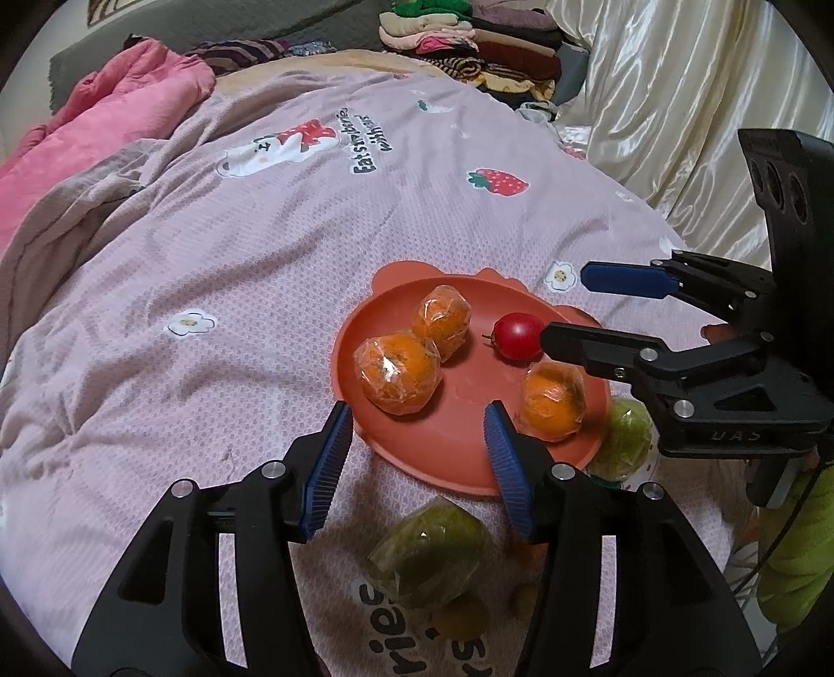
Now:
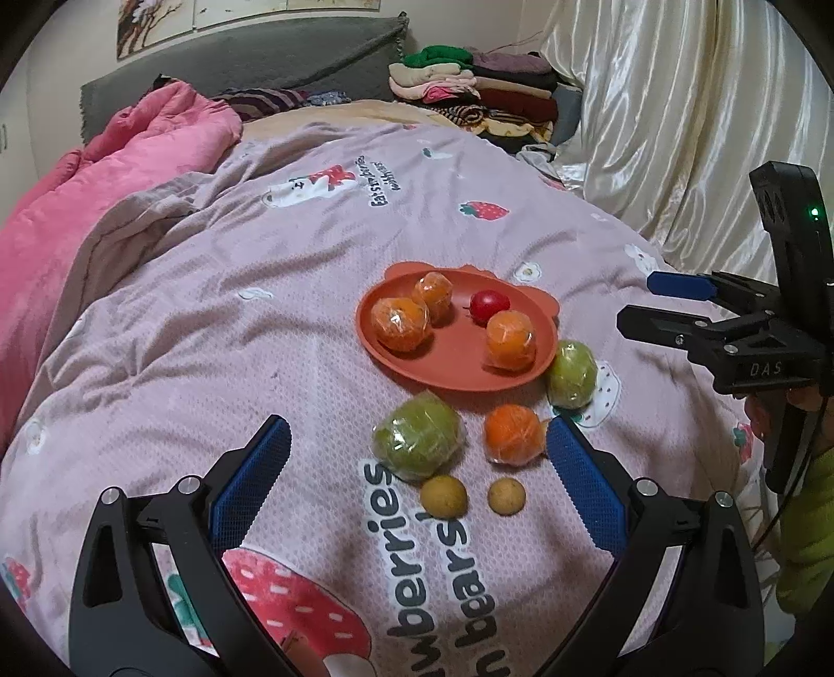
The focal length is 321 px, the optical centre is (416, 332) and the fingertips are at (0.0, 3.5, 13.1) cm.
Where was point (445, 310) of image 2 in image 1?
[460, 344]
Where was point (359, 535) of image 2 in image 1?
[361, 658]
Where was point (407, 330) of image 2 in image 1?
[410, 394]
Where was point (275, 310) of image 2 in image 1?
[216, 353]
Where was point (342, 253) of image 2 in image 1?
[312, 249]
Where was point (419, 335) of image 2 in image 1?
[426, 395]
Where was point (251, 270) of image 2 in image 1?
[186, 284]
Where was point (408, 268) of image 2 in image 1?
[406, 273]
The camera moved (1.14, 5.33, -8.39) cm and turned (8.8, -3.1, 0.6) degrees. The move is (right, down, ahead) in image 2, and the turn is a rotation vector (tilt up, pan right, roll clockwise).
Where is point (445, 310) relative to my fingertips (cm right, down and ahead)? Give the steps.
Same point in image 1: (460, 344)
Lens distortion: small
With the camera's turn undone = (460, 344) rotated by (-8.8, 3.1, -0.6) degrees = (479, 394)
Disparity in y = 394 - 310 = 84 px
Pixels from centre = 394 - 332 = 62 px
Depth = (focal length * move down - pixels from centre * move ahead) / disparity = (321 * 5.33 - 62 * (-8.39)) / 84 = (1710.93 - (-520.18)) / 84 = 2231.11 / 84 = 26.6 cm
Right of the camera = (x - centre x) * depth / focal length = (445 - 416) * 26.6 / 321 = 2.4 cm
Down from the camera = (y - centre y) * depth / focal length = (310 - 332) * 26.6 / 321 = -1.8 cm
From the fingertips = (right, down, depth) - fingertips = (2.4, -1.8, 26.6) - (0.0, 3.5, 13.1) = (2.4, -5.3, 13.5) cm
Between the fingers? no
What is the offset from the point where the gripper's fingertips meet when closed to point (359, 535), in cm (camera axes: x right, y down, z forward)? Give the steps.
Same point in image 1: (361, 658)
Lens distortion: too large to triangulate
Depth by eye: about 14.7 cm
Right of the camera: about -3.1 cm
Down from the camera: about 11.0 cm
From the fingertips = (right, down, depth) - fingertips = (-3.1, 11.0, 14.7) - (0.0, 3.5, 13.1) = (-3.1, 7.5, 1.6) cm
Between the fingers? no
